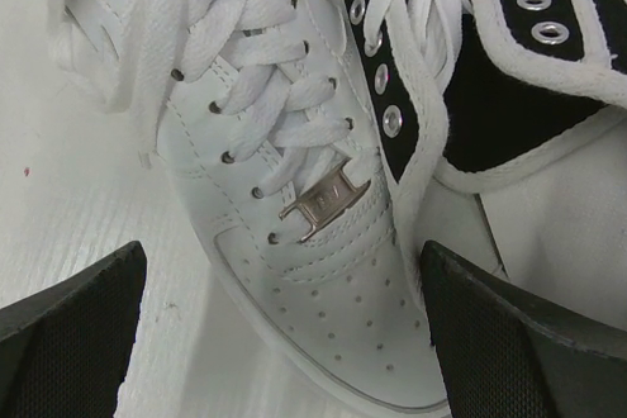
[request] Is the white sneaker at (189, 18) left or right of the robot hand?
[reply] left
[request] Camera distance of the white sneaker at (189, 18)?
[reply] 12.2 centimetres
